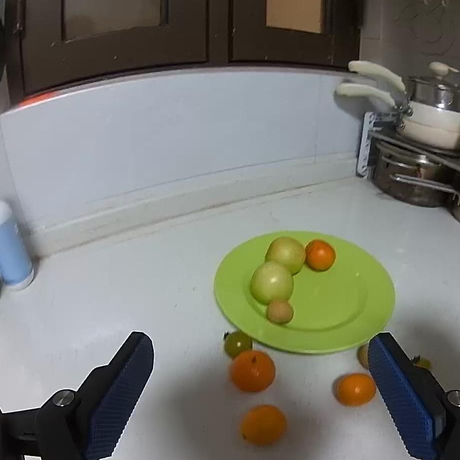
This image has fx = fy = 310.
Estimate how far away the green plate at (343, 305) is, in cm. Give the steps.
True size ≈ 21.4 cm
Edges: (214, 282), (394, 302)
Size in pixels = sqrt((394 - 214)^2 + (302 - 282)^2) = 181 px
Distance = focal length * true size / size in pixels = 310 * 21.4 / 181 = 36.7 cm
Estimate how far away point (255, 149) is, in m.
0.557
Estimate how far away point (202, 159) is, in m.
0.513
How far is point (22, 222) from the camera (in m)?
0.385
